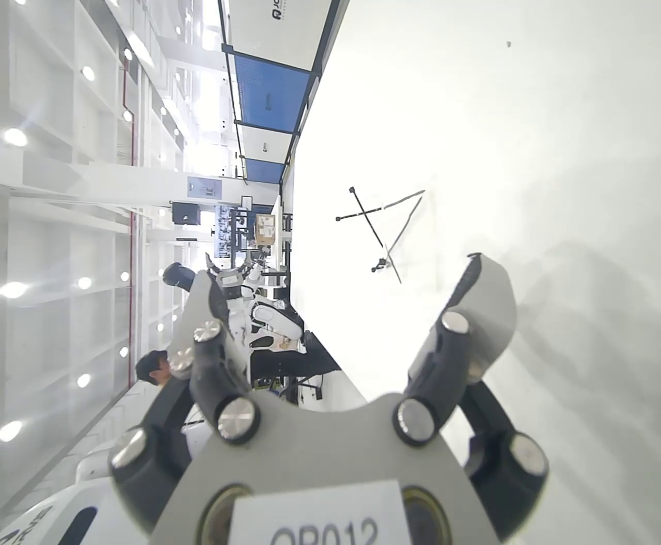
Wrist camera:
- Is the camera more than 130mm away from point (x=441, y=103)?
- yep
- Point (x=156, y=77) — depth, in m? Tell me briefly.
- The estimated depth of point (x=156, y=77) from the camera is 4.868m.
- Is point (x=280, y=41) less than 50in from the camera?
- nope
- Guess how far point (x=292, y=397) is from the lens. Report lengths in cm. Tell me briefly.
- Seen from the camera, point (x=292, y=397) lies at a depth of 258.4cm.
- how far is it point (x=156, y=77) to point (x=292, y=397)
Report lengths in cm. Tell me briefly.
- The straight-line distance between point (x=156, y=77) and point (x=292, y=397) is 676.4cm.
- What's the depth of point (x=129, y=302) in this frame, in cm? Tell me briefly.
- The camera is separated from point (x=129, y=302) by 534.3cm.
